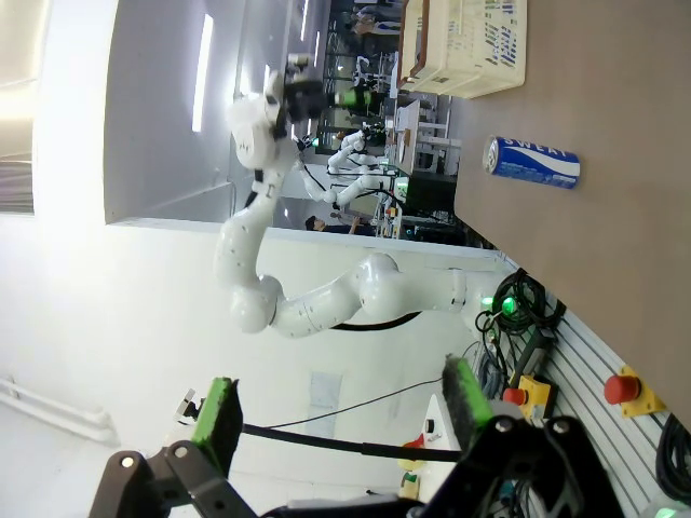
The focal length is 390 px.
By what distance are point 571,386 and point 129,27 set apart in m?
2.502

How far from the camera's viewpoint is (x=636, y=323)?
32.8 cm

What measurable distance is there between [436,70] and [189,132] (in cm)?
258.3

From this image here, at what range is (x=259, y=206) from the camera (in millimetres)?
927

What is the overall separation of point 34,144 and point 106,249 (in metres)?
0.842

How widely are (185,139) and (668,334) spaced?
3.028 meters

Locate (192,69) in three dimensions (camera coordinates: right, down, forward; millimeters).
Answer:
(-1163, -1499, 2526)

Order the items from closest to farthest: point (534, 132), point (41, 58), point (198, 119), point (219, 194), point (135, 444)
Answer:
point (534, 132)
point (41, 58)
point (135, 444)
point (198, 119)
point (219, 194)

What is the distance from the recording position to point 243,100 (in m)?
0.827

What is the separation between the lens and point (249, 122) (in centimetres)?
82.5

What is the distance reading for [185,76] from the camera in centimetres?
244.8

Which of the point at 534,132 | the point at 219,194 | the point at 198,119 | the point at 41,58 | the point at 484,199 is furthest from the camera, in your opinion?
the point at 219,194

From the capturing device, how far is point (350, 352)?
6.851 feet

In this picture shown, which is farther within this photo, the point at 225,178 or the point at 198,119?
the point at 225,178

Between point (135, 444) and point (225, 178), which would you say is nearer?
point (135, 444)

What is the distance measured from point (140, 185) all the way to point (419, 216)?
227.8cm

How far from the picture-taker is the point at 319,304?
937 millimetres

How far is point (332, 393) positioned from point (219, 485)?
217.5 centimetres

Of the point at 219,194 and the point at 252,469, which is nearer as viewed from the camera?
the point at 252,469

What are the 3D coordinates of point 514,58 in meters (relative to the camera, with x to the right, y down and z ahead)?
(0.320, -0.392, 0.609)

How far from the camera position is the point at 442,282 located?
927mm

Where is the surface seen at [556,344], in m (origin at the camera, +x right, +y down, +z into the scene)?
(0.435, 0.162, 0.703)

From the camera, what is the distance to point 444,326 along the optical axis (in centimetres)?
204.4
